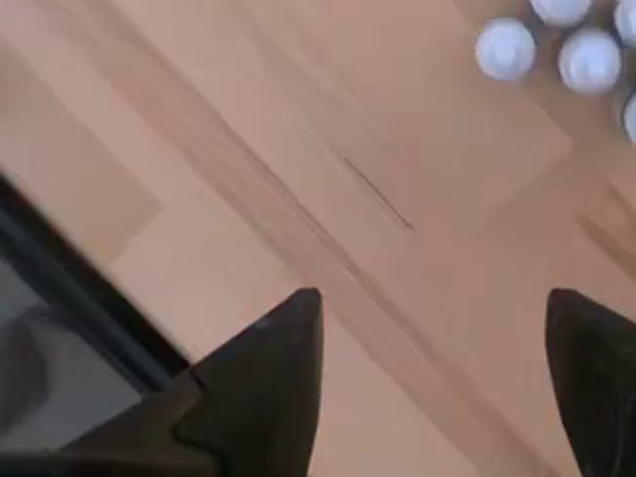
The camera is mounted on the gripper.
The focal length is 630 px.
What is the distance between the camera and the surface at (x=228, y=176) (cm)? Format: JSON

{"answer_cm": 25.4}

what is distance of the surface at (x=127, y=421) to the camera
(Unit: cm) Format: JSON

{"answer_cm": 6.3}

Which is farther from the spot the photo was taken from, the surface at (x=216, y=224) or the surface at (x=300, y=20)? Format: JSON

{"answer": "surface at (x=216, y=224)"}

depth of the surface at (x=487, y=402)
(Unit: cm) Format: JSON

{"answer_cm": 25.7}

